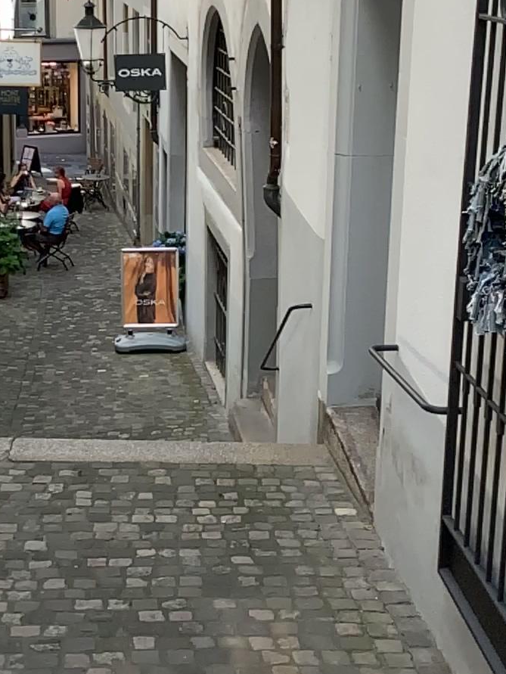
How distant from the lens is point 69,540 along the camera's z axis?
496 cm

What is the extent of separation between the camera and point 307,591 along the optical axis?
4.50m

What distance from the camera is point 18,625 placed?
4157mm

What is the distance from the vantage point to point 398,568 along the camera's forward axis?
428 centimetres

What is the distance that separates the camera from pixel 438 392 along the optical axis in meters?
4.00

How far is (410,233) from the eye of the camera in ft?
13.5

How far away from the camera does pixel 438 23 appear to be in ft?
12.7

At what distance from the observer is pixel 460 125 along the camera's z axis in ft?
12.2

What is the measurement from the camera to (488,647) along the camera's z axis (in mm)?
3604
